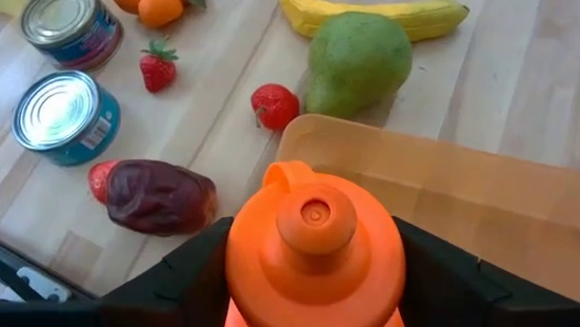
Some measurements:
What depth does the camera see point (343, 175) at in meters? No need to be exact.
0.28m.

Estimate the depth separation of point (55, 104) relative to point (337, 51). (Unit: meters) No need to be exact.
0.05m.

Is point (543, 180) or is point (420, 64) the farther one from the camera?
Point (420, 64).

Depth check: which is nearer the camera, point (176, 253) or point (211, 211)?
Point (176, 253).

